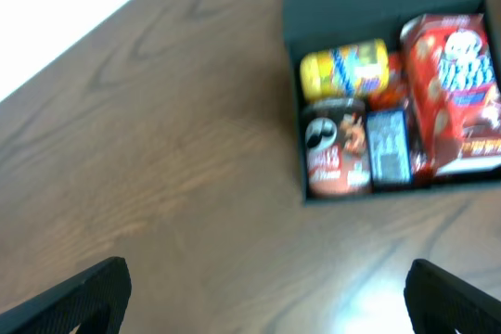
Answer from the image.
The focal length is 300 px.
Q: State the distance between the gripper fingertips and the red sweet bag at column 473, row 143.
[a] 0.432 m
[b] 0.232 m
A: b
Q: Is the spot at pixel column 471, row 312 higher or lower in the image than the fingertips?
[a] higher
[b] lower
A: b
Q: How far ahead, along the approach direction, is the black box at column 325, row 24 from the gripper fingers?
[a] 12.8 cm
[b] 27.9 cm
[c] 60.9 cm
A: b
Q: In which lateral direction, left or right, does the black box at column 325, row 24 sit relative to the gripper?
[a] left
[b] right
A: b
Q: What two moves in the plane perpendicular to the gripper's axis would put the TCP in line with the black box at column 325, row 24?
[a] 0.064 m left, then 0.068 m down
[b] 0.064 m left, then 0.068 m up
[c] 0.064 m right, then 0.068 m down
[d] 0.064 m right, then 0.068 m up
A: d
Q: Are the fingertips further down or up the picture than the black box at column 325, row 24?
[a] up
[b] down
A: b
